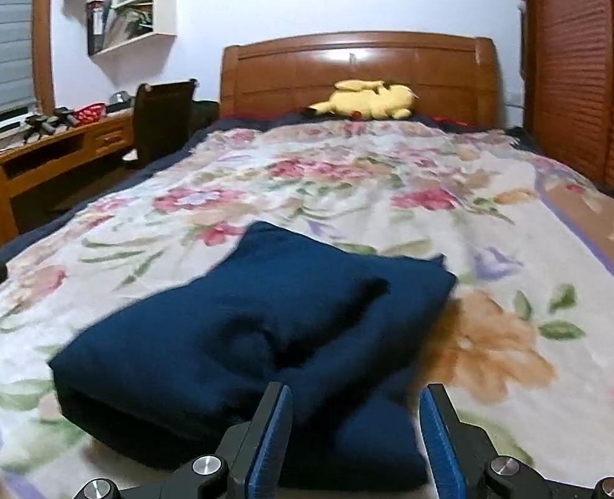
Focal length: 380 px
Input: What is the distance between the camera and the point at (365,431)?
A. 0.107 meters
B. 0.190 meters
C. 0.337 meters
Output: B
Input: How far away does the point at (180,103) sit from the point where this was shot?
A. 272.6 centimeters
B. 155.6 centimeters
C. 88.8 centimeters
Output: B
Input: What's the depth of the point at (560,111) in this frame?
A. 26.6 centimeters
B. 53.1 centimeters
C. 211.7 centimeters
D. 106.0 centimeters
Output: D
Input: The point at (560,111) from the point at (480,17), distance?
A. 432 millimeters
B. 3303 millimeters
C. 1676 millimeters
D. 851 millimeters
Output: D
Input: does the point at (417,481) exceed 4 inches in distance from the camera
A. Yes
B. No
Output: A
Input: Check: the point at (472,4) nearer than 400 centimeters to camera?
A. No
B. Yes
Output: B
